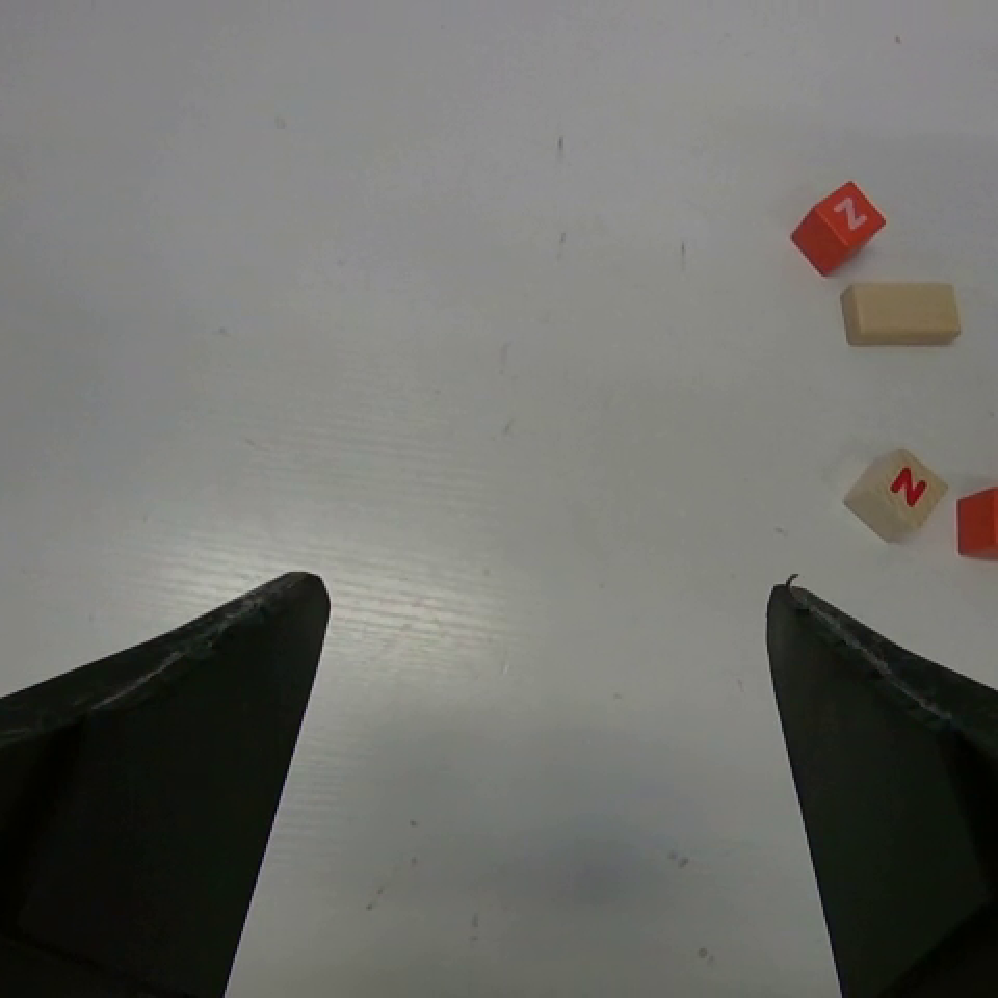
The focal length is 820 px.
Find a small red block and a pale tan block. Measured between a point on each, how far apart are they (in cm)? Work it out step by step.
Small red block: at (845, 219), depth ≈ 41.2 cm
Pale tan block: at (880, 312), depth ≈ 42.2 cm
Offset in the image plane ≈ 5.0 cm
Depth offset = 42.2 − 41.2 = 1.0 cm
Distance = √(offset in the image plane² + depth offset²) = √(5.0² + 1.0²) = 5.1 cm
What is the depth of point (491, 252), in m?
0.41
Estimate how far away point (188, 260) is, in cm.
38.4
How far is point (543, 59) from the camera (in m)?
0.44
